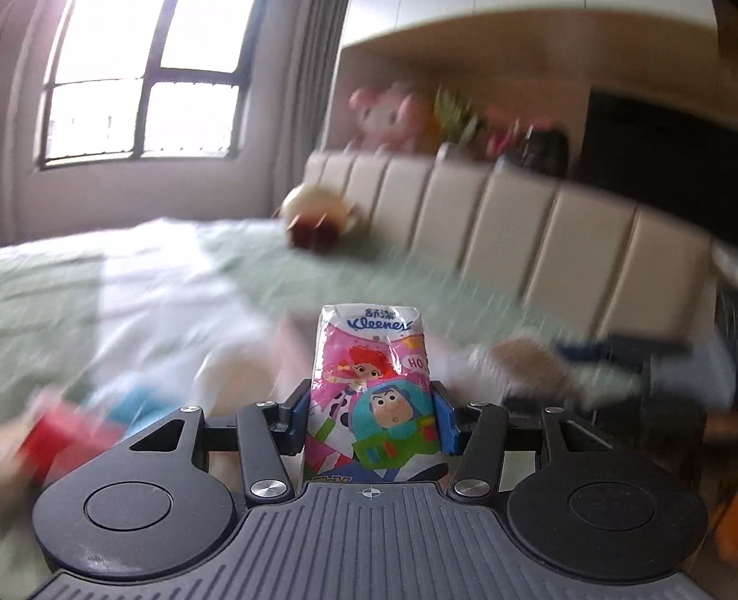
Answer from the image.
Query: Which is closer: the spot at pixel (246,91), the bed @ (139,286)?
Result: the bed @ (139,286)
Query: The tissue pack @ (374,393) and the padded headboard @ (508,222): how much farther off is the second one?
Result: 0.617 m
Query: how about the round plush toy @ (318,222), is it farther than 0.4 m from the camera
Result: yes
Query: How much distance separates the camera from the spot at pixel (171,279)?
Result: 0.673 m
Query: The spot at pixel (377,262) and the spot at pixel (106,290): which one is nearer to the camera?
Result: the spot at pixel (106,290)
